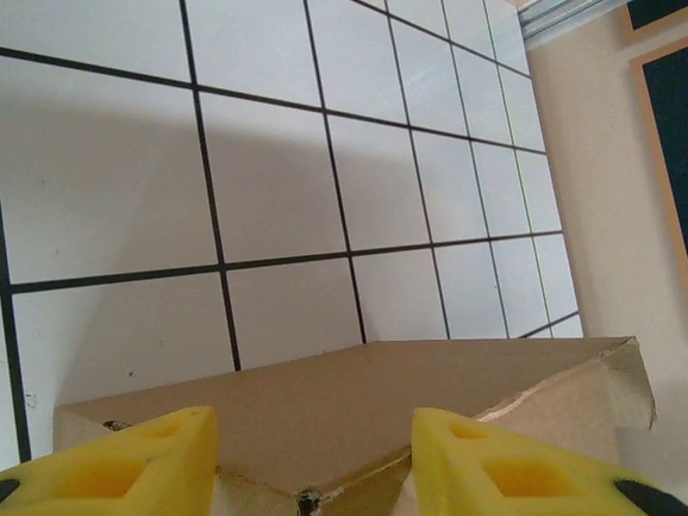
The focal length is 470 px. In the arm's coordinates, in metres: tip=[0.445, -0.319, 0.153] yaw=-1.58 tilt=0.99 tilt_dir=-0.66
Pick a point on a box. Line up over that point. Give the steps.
Box: at (316, 428)
Where the gripper would land: (100, 407)
Error right in the picture ≈ 0.022 m
Error up in the picture ≈ -0.003 m
Picture right, in the arm's axes = (cos(yaw), sin(yaw)) = (cos(-1.58), sin(-1.58)) = (-0.009, -1.000)
Picture up, in the arm's axes = (-sin(yaw), cos(yaw)) = (1.000, -0.009)
Move = error right × picture right + error up × picture up = 0.022 × (-0.009, -1.000) + (-0.003) × (1.000, -0.009) = (-0.003, -0.022) m
Target = tip + move = (0.445, -0.319) + (-0.003, -0.022) = (0.442, -0.341) m
Length of the move = √((-0.003)² + (-0.022)²) = 0.022 m
Lined up before moving (within 0.02 m)? 0.022 ≥ 0.02, so no
